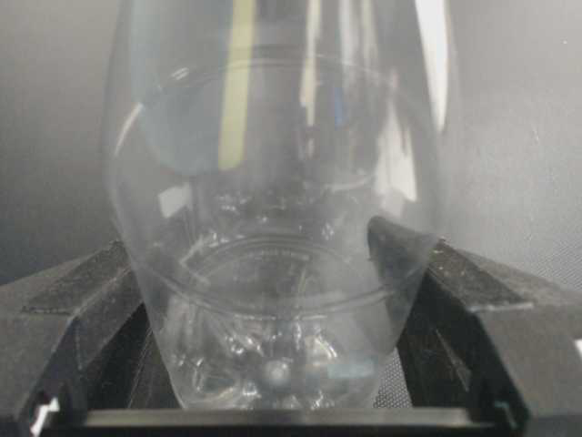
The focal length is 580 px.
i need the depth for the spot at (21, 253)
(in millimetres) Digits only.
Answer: 153
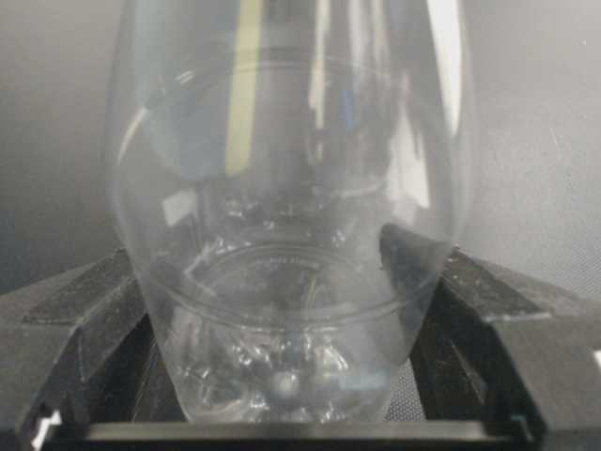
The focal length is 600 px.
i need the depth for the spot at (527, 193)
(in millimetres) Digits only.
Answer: 174
